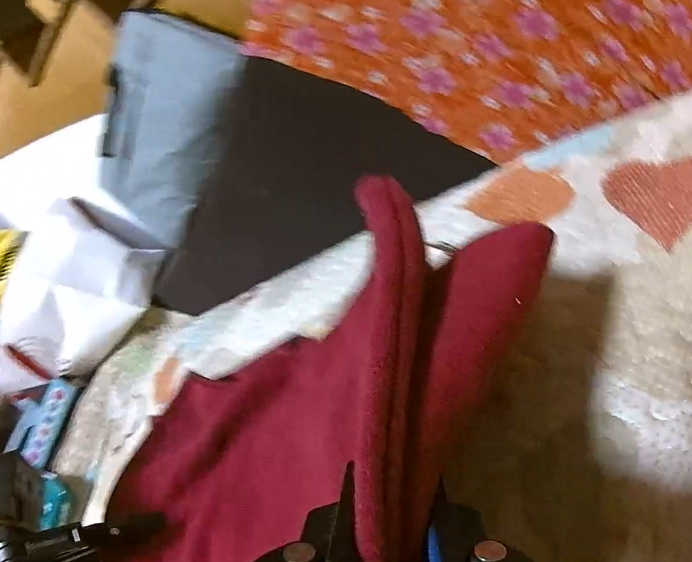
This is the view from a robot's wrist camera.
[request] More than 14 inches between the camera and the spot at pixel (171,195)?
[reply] yes
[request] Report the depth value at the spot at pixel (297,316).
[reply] 16.4 inches
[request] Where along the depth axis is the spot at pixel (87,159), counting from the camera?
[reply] 26.5 inches
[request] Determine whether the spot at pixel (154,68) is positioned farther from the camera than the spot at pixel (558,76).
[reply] yes
